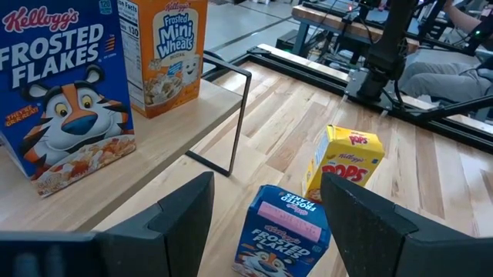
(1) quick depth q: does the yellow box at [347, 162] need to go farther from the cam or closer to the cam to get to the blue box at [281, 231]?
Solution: closer
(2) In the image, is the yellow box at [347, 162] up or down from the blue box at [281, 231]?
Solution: up
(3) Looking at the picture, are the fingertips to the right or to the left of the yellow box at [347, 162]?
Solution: left
